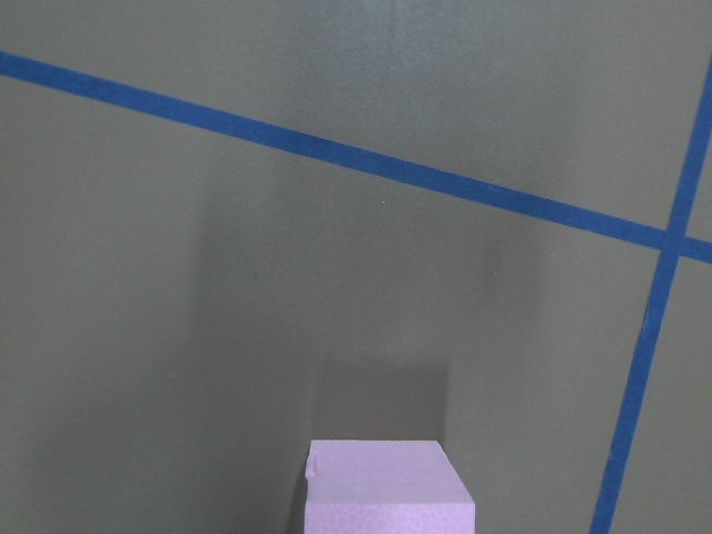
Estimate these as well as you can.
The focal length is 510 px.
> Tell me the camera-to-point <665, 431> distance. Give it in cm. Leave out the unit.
25
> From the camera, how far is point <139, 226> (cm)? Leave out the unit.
23
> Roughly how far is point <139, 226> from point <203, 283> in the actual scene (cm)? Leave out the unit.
4
